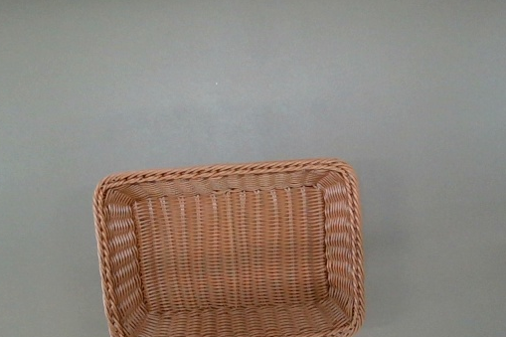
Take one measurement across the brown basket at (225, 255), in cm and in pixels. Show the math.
Physical size ≈ 33.8 cm
Opposite edges: (100, 264), (361, 248)
Size in the image = √((361 - 100)² + (264 - 248)²) = 261 px
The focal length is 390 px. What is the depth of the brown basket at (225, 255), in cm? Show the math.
Depth = focal length × physical size / size in the image = 390 × 33.8 / 261 = 50.5 cm
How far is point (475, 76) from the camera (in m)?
0.540
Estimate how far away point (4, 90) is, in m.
0.541
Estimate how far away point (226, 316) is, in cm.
55.2
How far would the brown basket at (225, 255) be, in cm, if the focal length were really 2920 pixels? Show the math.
Depth = focal length × physical size / size in the image = 2920 × 33.8 / 261 = 378.1 cm
